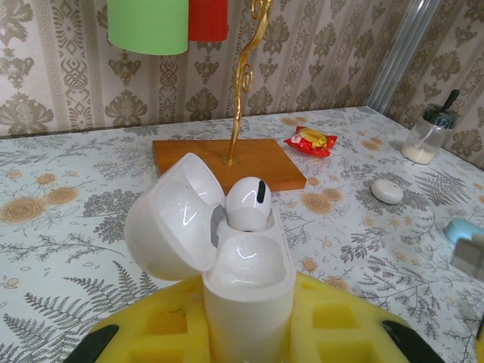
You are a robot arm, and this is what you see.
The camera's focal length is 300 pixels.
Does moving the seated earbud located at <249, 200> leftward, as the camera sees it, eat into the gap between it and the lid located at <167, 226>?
yes
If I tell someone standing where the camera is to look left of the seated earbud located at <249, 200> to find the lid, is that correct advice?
yes
